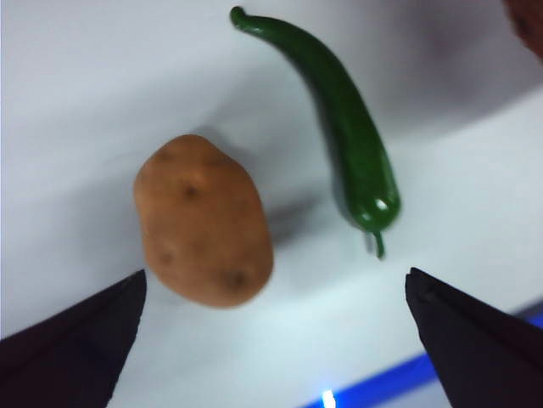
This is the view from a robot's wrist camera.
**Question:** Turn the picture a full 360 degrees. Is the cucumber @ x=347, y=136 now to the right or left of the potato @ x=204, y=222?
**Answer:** right

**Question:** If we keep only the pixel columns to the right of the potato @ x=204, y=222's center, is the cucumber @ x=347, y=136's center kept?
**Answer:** yes

